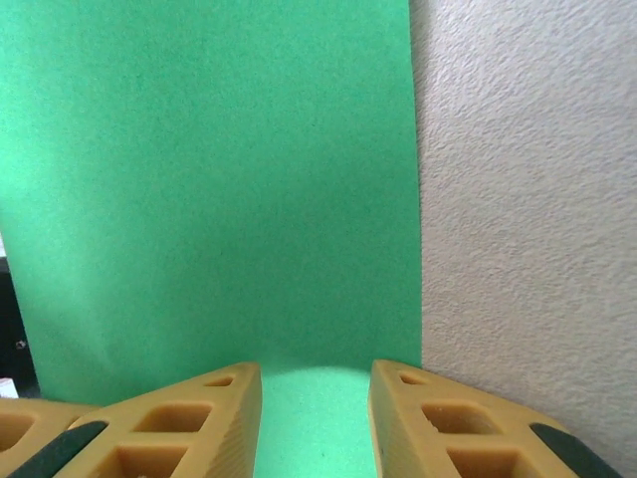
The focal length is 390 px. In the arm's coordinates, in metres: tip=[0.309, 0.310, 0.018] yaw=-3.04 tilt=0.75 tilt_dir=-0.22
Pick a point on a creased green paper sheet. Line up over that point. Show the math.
Creased green paper sheet: at (209, 166)
Going straight down, the gripper lands at: (319, 378)
Offset right in the image ≈ -0.022 m
Offset up in the image ≈ 0.049 m
Image right, in the arm's axes = (cos(yaw), sin(yaw)) = (cos(-3.04), sin(-3.04)) = (-0.995, -0.101)
Image up, in the arm's axes = (-sin(yaw), cos(yaw)) = (0.101, -0.995)
Move = offset right × image right + offset up × image up = -0.022 × (-0.995, -0.101) + 0.049 × (0.101, -0.995) = (0.027, -0.047) m
Goal = tip + move = (0.309, 0.310) + (0.027, -0.047) = (0.336, 0.263) m
Length of the move = √(0.027² + (-0.047)²) = 0.054 m
Lined up before moving (within 0.02 m)? 0.054 ≥ 0.02, so no
